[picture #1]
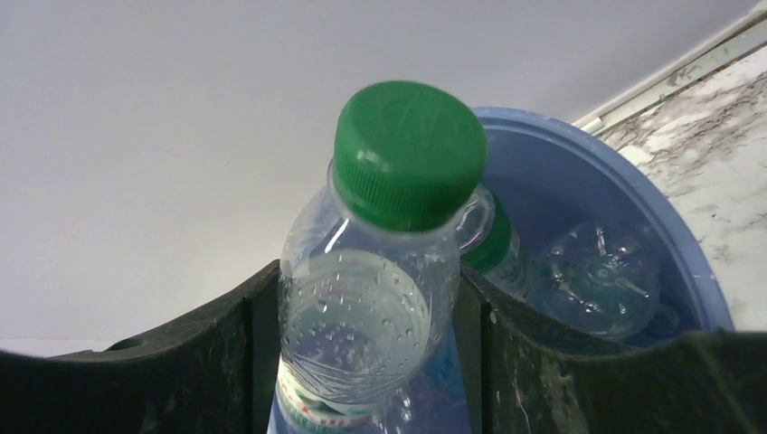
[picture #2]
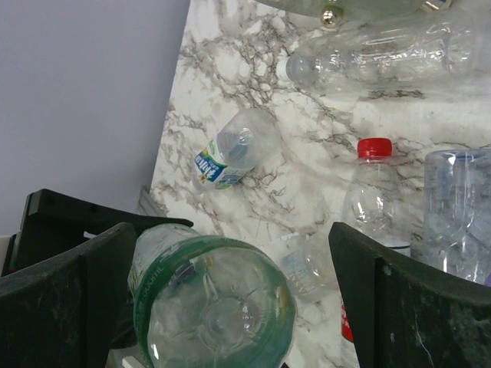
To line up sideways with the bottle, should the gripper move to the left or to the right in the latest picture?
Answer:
right
